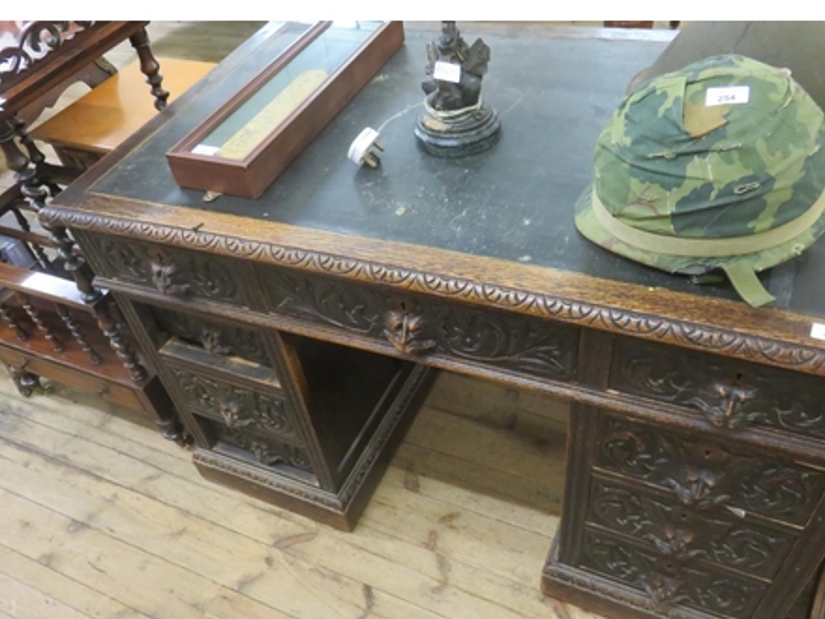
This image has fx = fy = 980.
Prompt: Compare the depth of the camouflage helmet near (713,173) and the dark statue near (456,98); which is closer to the camera?
Response: the camouflage helmet

Prompt: What's the biggest dimension of the dark statue near (456,98)?
Response: roughly 0.19 m

Prompt: Which is bigger in real life, the carved drawer front near (424,323) or the statue base near (458,134)?
Response: the carved drawer front

Prompt: What is the direct line distance between the carved drawer front near (424,323) and the dark statue near (456,98)?
Response: roughly 0.34 m

